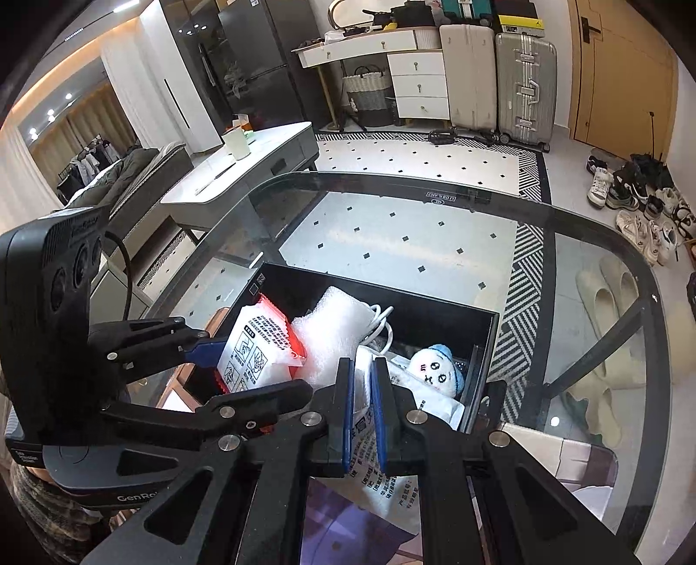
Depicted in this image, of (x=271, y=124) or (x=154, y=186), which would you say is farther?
(x=271, y=124)

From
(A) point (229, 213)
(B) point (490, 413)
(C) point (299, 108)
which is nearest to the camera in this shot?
(B) point (490, 413)

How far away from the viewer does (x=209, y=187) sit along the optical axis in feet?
2.54

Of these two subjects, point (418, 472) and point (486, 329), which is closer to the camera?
point (418, 472)

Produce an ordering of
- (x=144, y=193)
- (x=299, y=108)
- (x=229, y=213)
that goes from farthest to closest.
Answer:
(x=299, y=108) > (x=144, y=193) > (x=229, y=213)

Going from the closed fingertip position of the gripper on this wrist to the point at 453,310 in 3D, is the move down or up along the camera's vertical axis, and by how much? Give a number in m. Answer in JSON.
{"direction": "up", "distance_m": 0.031}

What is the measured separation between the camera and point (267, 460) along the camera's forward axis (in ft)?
0.19

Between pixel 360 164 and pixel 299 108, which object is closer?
pixel 360 164

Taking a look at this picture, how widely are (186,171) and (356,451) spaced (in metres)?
1.97

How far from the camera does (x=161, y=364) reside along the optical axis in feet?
0.40

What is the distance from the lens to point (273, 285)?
21.1 cm

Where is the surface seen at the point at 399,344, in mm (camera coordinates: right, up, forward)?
(30, -33, 203)

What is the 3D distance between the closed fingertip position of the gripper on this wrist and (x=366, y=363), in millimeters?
6

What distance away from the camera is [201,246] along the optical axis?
1.298 ft

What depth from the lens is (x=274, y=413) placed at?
0.11m

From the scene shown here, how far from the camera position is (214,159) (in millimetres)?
1003

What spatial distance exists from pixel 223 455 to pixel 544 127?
1.75 metres

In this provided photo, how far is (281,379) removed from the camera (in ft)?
0.41

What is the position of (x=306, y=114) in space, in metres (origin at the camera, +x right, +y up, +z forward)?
(-0.420, 1.442, 1.658)

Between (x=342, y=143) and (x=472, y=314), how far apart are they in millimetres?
1776

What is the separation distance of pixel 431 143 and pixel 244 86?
1.69 meters

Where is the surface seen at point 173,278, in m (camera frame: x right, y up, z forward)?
(-0.311, 0.037, 0.362)

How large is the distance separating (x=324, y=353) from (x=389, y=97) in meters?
1.91

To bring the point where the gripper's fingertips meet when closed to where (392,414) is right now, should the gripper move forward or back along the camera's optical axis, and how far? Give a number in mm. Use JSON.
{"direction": "back", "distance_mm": 46}

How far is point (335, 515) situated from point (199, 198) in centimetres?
95.4

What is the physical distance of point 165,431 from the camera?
0.08 meters

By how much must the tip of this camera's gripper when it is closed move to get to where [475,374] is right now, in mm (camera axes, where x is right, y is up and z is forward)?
(65, -6, 11)
